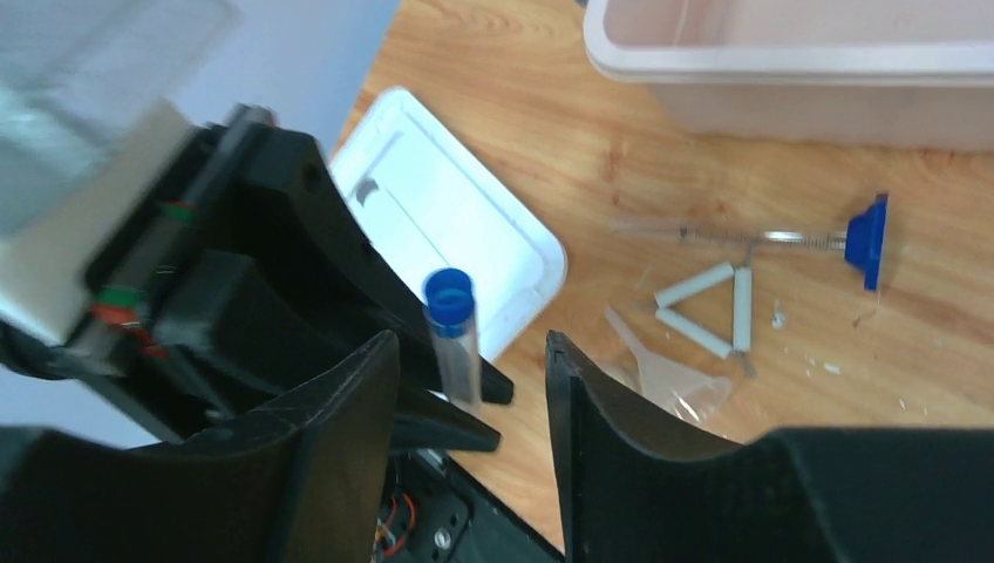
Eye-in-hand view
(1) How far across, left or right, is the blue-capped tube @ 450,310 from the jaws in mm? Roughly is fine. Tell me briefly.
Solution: 4 mm to the left.
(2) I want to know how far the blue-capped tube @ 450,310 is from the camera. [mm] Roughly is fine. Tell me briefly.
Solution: 123 mm, roughly.
